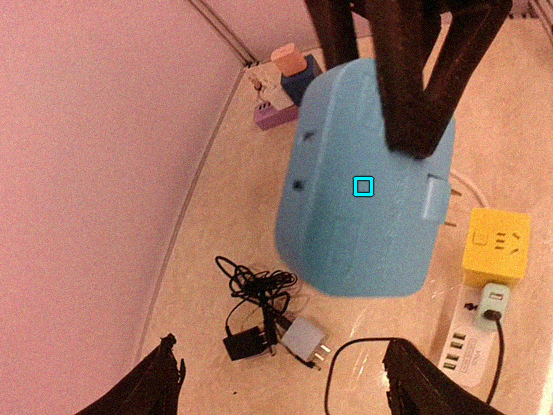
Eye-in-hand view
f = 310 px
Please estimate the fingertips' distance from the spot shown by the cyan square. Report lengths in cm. 6.3
